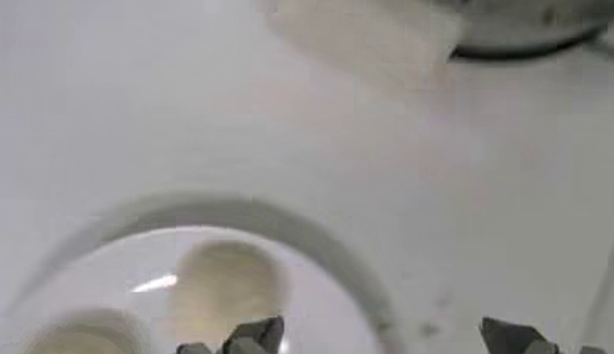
Kindly provide the distance between the spot at pixel (111, 343) and the spot at pixel (335, 145). Report lengths in inches.

My estimate is 9.1 inches.

What's the distance from my viewpoint to the spot at pixel (254, 75), in inches?

It's 16.7 inches away.

Quick check: how far is the spot at pixel (506, 148) from the spot at pixel (549, 134), in inches?

About 1.7 inches.

